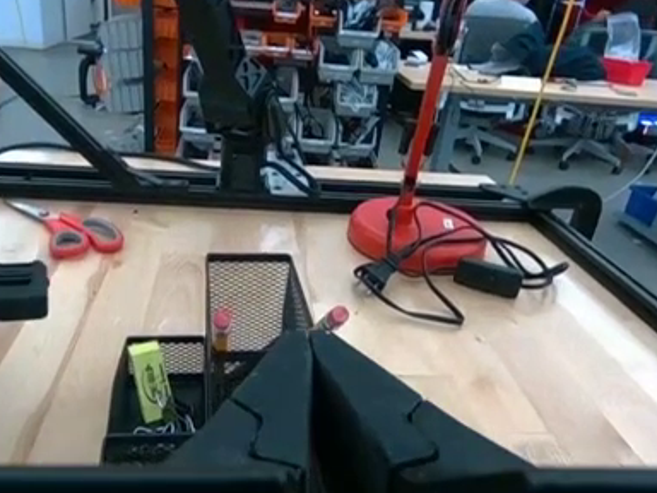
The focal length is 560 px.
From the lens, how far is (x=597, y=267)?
60.9 centimetres

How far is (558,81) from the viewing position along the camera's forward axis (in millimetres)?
2485

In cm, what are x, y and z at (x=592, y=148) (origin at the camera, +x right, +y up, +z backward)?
(167.8, 63.1, -383.6)

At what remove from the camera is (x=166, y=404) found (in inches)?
12.43

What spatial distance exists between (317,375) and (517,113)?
4068 mm

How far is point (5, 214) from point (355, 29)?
1.733m

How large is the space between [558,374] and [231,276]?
0.270 m

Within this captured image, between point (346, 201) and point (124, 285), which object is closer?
point (124, 285)

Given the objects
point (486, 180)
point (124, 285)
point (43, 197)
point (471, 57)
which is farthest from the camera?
point (471, 57)

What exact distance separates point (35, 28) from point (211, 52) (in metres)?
4.717

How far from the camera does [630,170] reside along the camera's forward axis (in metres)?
3.833

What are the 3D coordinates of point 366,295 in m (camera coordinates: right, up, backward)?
(0.033, -0.045, -0.516)

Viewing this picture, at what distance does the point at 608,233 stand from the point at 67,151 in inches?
115.32

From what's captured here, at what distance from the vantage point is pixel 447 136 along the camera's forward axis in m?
2.625

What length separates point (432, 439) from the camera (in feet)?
0.213

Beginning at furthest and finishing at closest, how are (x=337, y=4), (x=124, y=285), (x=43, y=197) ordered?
(x=337, y=4) → (x=43, y=197) → (x=124, y=285)

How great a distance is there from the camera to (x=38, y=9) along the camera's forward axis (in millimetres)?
4255

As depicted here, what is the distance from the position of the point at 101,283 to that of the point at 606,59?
273.6 centimetres

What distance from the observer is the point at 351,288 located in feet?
1.724

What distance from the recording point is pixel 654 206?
10.008 ft

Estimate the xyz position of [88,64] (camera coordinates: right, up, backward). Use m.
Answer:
(-1.769, 1.345, -3.887)

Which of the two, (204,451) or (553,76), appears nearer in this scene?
(204,451)

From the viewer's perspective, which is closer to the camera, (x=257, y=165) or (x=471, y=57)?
(x=257, y=165)
